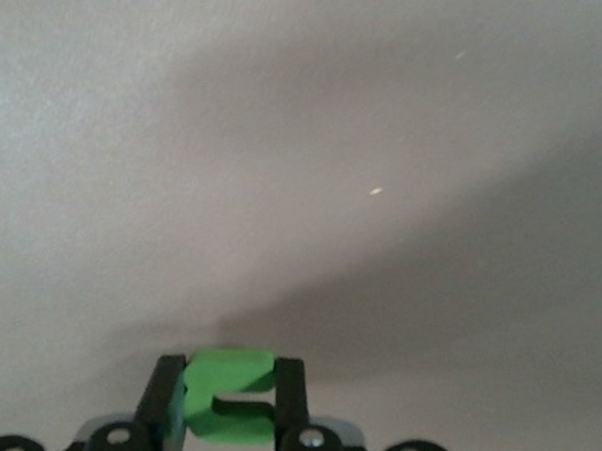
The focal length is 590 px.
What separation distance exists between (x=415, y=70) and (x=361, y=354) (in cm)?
8.5

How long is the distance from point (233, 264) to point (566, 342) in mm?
102

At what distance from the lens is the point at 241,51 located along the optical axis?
0.158 m

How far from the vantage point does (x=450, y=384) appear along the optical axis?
0.186 metres

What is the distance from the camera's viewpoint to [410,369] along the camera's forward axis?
184mm

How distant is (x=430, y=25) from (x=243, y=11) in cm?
5.1

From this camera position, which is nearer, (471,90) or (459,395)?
(471,90)

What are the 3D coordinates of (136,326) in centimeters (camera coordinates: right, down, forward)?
(-5.0, 3.0, 17.8)

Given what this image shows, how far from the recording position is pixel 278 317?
17.9cm

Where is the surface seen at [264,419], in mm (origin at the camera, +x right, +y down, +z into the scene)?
(-10, 50, 156)

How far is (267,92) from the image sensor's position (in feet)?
0.529

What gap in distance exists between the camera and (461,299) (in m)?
0.179

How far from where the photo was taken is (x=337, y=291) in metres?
0.177

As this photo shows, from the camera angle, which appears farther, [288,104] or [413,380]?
[413,380]

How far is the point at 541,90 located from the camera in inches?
6.45

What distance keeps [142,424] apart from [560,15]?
14.7 cm

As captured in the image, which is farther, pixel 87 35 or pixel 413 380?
pixel 413 380

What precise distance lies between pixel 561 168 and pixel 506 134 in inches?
0.74

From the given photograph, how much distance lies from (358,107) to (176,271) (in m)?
0.071

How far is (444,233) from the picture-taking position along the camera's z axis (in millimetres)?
173

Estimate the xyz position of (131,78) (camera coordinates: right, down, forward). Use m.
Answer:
(-0.047, -0.041, 0.159)
